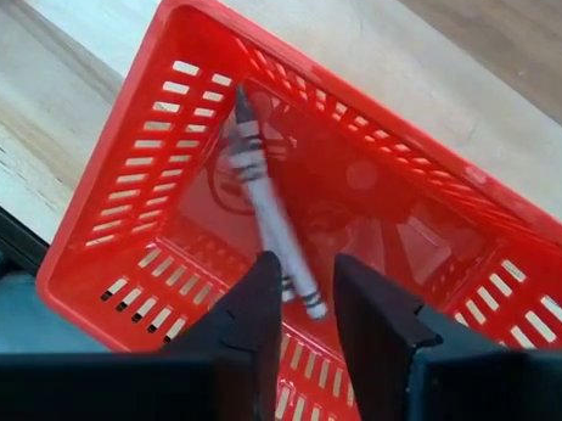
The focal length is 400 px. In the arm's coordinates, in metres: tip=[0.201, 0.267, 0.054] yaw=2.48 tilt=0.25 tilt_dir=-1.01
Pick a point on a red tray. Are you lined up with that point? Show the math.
Red tray: pixel (141, 196)
Spot straight below the gripper: (334, 208)
Gap right in the picture ≈ -0.070 m
Gap up in the picture ≈ 0.008 m
Picture right, in the arm's axes = (cos(yaw), sin(yaw)) = (cos(2.48), sin(2.48)) = (-0.789, 0.614)
Picture up, in the arm's axes = (-sin(yaw), cos(yaw)) = (-0.614, -0.789)
Move = gap right * picture right + gap up * picture up = -0.070 * (-0.789, 0.614) + 0.008 * (-0.614, -0.789) = (0.050, -0.049) m
New position = tip + move = (0.201, 0.267) + (0.050, -0.049) = (0.251, 0.218) m
Distance to move = sqrt(0.050^2 + (-0.049)^2) = 0.070 m
Lined up (within 0.02 m)? 0.070 >= 0.02, so no
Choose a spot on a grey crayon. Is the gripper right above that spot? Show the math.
Grey crayon: pixel (268, 208)
Spot straight below the gripper: (334, 208)
Gap right in the picture ≈ -0.026 m
Gap up in the picture ≈ 0.000 m
Picture right, in the arm's axes = (cos(yaw), sin(yaw)) = (cos(2.48), sin(2.48)) = (-0.789, 0.614)
Picture up, in the arm's axes = (-sin(yaw), cos(yaw)) = (-0.614, -0.789)
Move = gap right * picture right + gap up * picture up = -0.026 * (-0.789, 0.614) + 0.000 * (-0.614, -0.789) = (0.021, -0.016) m
New position = tip + move = (0.201, 0.267) + (0.021, -0.016) = (0.222, 0.251) m
Distance to move = sqrt(0.021^2 + (-0.016)^2) = 0.026 m
Lined up (within 0.02 m)? 0.026 >= 0.02, so no
